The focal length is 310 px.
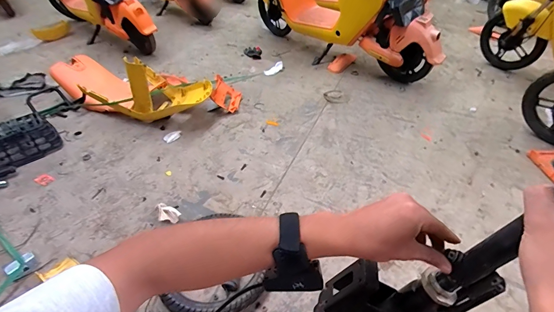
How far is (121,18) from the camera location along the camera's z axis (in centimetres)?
173.6

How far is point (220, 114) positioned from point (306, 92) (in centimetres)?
54.2

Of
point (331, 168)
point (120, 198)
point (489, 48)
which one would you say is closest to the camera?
point (120, 198)

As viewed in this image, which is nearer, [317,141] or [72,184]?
[72,184]

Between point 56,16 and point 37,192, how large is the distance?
1.618 m

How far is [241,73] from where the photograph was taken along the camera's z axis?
78.79 inches

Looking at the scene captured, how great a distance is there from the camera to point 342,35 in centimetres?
196.1

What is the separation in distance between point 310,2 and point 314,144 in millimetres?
1268

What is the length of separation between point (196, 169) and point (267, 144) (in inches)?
14.01

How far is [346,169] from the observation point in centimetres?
138.3

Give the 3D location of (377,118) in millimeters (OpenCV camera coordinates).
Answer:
(537, -202, 1662)

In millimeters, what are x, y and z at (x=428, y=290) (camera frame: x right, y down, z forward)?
(185, 164, 378)

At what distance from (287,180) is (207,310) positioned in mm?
618

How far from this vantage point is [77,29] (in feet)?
6.765

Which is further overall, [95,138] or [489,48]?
[489,48]

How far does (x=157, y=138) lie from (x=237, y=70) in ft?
2.675

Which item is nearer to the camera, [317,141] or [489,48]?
[317,141]

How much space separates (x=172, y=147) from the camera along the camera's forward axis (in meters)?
1.454

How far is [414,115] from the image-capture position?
1.671m

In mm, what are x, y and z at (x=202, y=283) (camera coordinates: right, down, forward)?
(-80, 138, 337)

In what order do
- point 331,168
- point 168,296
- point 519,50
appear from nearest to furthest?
point 168,296 → point 331,168 → point 519,50

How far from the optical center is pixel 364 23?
1820mm

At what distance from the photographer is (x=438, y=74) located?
2.026 meters
